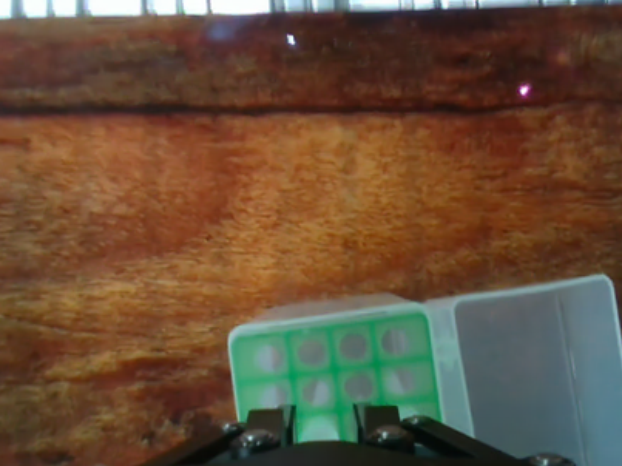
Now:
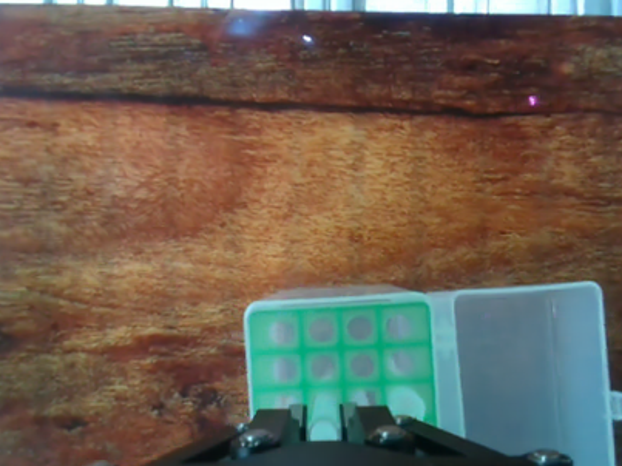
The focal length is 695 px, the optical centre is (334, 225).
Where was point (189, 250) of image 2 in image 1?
[174, 267]
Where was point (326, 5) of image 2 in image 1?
[308, 6]
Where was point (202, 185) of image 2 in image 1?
[185, 197]
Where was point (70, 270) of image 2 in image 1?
[48, 294]
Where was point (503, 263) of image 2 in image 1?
[508, 263]
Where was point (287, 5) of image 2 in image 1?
[267, 8]
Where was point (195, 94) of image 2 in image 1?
[173, 103]
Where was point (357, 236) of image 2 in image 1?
[351, 243]
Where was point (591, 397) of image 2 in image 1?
[612, 399]
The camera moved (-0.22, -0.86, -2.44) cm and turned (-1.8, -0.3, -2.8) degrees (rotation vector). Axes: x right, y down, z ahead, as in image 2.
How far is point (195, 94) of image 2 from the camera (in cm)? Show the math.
In image 1: (173, 103)
Lens distortion: small
With the camera's turn undone = (173, 103) rotated by (1.8, 0.3, 2.8) degrees = (183, 73)
Parallax in y = 73 − 94 = -21 px
Pixels from centre = 73 − 225 = -152 px
Depth = (focal length × move down − pixels from centre × move ahead) ÷ parallax = (695 × (-0.86) − (-152) × (-2.44)) ÷ (-21) = (-597.7 − 370.88) ÷ (-21) = -968.58 ÷ (-21) = 46.1 cm
